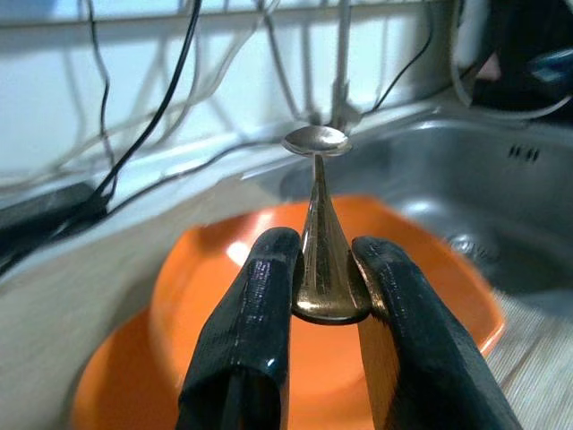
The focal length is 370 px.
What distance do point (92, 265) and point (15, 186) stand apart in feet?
0.529

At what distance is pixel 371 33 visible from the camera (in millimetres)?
660

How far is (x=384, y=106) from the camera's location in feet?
2.450

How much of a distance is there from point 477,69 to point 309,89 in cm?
35.1

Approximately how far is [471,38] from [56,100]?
71.7 cm

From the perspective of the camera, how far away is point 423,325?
63 millimetres

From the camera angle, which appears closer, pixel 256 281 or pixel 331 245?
pixel 256 281

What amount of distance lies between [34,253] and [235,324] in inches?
16.29

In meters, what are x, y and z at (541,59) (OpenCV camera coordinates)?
(0.431, -0.274, 0.601)

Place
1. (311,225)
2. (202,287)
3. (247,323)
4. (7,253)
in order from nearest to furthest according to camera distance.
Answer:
(247,323) → (311,225) → (202,287) → (7,253)

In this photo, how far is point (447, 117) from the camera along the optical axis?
69.7 centimetres

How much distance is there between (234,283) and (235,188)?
395 mm

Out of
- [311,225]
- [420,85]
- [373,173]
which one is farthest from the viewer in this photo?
[420,85]

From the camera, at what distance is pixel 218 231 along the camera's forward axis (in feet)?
0.934

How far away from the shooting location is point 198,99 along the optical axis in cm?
51.1

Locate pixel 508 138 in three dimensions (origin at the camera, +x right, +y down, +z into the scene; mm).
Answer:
(390, -145, 628)

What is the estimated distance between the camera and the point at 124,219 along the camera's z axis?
0.427 meters

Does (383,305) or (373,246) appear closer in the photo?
(383,305)

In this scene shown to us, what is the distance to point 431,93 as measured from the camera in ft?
2.658

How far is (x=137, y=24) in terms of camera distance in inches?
16.38

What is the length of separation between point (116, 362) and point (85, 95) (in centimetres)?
32.7

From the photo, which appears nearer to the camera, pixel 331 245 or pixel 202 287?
pixel 331 245

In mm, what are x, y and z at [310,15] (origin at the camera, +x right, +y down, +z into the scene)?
(36, -324, 562)
